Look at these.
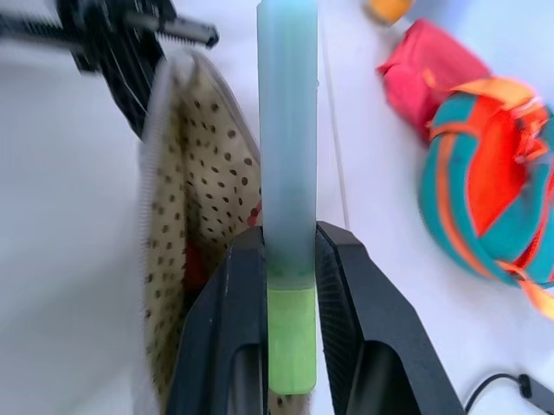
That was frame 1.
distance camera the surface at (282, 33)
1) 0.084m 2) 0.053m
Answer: 1
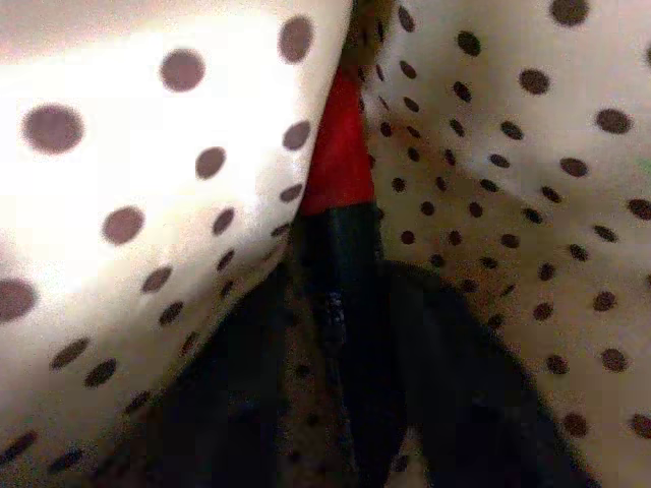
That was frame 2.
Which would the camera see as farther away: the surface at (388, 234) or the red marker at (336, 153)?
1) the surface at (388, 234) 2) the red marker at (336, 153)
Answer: 1
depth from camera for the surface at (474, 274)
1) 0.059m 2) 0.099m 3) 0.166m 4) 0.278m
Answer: 2
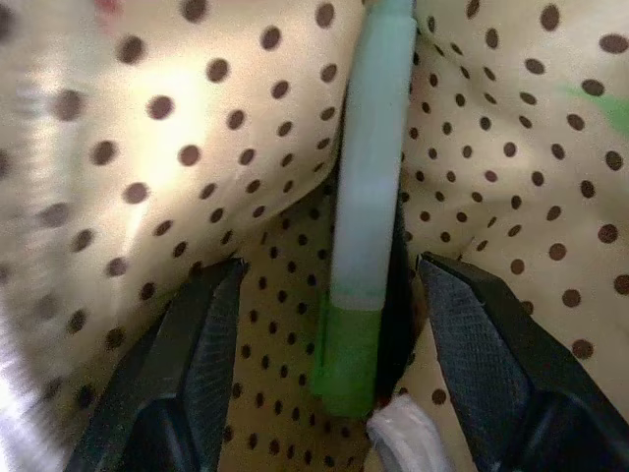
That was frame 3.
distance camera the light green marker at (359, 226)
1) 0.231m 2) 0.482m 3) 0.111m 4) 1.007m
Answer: 3
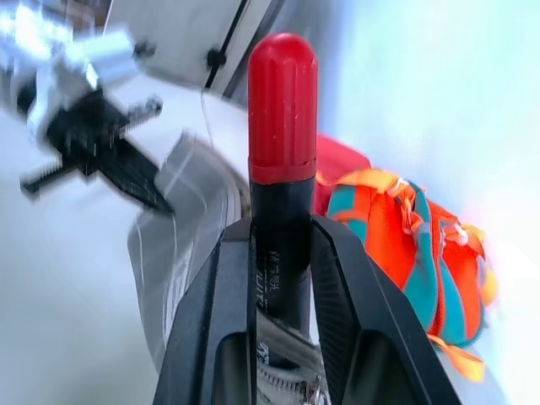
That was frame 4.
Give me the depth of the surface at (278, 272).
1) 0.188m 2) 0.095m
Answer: 2
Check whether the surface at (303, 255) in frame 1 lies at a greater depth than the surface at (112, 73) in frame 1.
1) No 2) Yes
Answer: 1
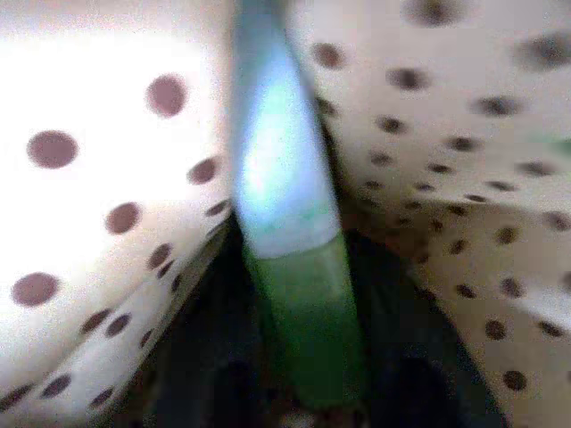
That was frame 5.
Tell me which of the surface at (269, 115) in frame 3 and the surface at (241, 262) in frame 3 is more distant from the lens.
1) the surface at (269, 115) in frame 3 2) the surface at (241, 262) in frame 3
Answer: 2
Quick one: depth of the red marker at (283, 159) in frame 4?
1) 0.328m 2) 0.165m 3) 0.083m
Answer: 3
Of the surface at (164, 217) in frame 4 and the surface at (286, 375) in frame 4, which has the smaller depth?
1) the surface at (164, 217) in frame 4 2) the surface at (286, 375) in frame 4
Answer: 2
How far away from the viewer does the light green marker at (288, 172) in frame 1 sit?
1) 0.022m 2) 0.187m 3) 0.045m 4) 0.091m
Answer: 4
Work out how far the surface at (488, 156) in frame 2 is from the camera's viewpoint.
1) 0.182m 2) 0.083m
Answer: 2
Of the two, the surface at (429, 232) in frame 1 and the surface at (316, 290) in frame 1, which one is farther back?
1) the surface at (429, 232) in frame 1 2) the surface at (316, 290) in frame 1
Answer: 1
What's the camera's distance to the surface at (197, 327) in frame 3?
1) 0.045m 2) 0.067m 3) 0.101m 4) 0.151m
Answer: 2
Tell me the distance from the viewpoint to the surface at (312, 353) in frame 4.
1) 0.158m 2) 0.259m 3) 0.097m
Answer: 3
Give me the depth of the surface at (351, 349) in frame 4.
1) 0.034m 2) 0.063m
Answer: 2
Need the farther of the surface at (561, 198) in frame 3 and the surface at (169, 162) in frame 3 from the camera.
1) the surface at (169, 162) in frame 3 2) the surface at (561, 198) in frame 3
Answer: 2
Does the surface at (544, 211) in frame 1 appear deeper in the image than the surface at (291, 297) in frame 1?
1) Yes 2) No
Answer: 1
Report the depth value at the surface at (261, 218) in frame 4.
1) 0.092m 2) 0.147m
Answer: 1
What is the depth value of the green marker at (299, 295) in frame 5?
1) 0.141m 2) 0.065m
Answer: 2
